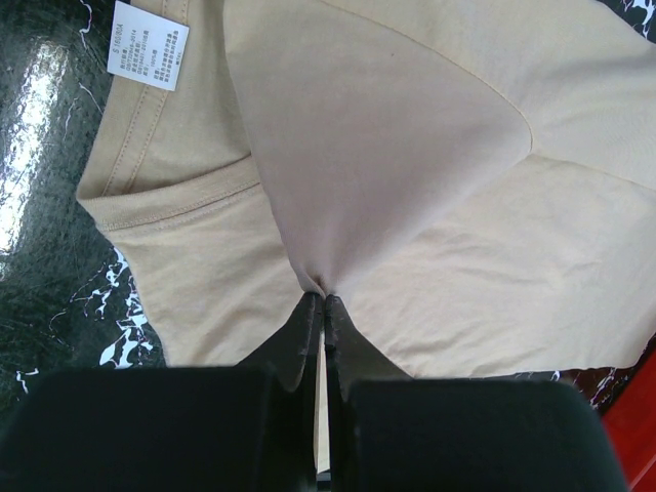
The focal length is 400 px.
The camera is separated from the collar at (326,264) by 6.2 inches.
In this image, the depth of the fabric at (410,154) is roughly 9.9 inches.
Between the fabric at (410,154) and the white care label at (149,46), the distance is 6.1 inches.
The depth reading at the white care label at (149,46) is 7.4 inches.
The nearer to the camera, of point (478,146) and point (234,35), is point (234,35).
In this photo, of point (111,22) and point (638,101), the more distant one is point (638,101).
